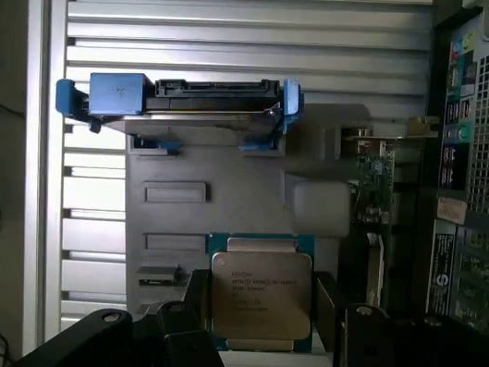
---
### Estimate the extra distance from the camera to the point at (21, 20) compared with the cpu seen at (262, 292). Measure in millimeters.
951 millimeters

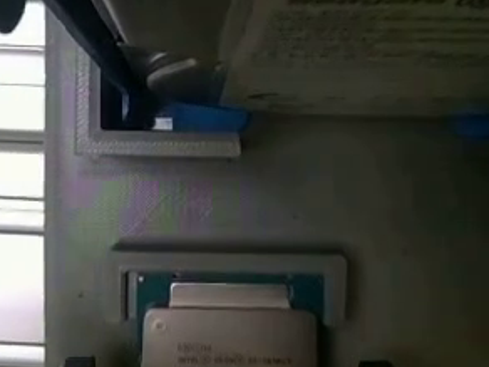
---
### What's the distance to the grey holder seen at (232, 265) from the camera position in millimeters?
161 millimeters

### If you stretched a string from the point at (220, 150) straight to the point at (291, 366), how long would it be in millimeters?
60 millimeters

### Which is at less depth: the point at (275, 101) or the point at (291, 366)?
The point at (275, 101)

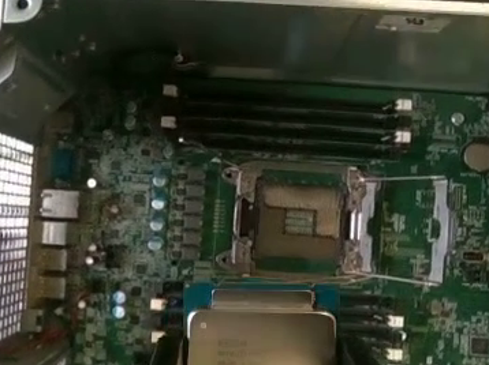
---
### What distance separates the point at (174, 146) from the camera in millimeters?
356 millimeters

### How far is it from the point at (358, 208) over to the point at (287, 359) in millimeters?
218 millimeters

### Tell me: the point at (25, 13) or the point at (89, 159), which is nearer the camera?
The point at (25, 13)

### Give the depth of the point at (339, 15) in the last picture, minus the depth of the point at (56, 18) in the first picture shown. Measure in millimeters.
-96 millimeters

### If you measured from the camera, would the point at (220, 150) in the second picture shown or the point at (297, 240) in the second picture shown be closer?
The point at (220, 150) in the second picture shown

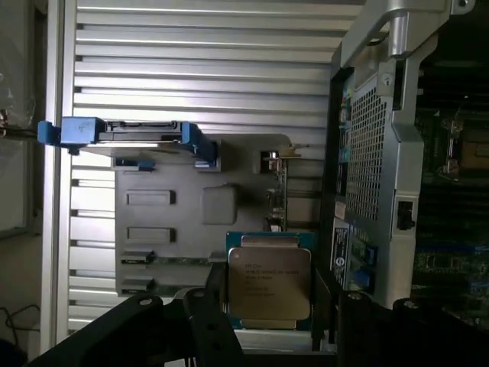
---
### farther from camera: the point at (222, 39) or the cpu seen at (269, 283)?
The point at (222, 39)

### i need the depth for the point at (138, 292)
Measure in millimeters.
359 millimeters

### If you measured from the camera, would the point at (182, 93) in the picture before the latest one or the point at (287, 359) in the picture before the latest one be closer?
The point at (287, 359) in the picture before the latest one

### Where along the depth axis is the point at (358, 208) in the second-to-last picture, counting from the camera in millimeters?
350 millimeters

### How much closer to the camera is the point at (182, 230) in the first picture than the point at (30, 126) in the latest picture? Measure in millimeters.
792 millimeters

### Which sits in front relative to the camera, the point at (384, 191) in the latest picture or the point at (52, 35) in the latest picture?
The point at (384, 191) in the latest picture

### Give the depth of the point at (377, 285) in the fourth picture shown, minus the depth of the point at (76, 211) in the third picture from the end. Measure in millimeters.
57 millimeters

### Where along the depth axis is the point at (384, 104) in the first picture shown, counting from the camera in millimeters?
330 millimeters

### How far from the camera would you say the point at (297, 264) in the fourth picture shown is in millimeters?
145 millimeters

